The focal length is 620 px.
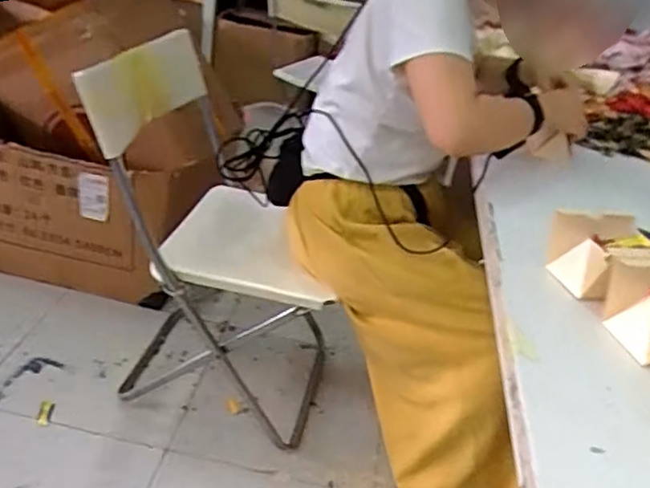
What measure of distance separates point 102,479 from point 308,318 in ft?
1.87

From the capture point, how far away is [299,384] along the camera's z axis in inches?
59.21

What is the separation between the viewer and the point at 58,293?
62.11 inches

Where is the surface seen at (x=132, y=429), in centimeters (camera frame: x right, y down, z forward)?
(-40.3, 38.7, 130.1)

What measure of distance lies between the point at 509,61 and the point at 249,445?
1006 millimetres

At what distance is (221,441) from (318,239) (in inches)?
20.24

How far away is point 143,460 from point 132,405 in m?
0.14

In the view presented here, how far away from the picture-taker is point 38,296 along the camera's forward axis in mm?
1568

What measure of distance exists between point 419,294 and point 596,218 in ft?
1.19

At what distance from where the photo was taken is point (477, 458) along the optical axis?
115.3 centimetres

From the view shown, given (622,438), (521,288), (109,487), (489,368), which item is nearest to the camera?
(622,438)

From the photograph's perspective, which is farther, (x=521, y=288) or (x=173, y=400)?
(x=173, y=400)

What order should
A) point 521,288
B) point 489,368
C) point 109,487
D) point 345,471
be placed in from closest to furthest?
point 521,288, point 489,368, point 109,487, point 345,471

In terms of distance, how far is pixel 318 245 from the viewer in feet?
3.73

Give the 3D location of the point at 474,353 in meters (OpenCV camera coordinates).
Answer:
(0.255, 0.187, 1.061)

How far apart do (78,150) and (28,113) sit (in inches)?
10.06

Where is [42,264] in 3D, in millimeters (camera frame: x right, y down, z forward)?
(-709, 51, 1561)

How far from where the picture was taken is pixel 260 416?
1.40m

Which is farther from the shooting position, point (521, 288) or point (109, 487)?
point (109, 487)

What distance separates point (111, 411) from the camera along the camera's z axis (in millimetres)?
1323

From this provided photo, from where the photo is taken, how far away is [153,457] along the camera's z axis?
125.4 centimetres

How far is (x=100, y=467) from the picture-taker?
122.0 cm

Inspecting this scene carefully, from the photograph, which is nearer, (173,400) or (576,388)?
(576,388)
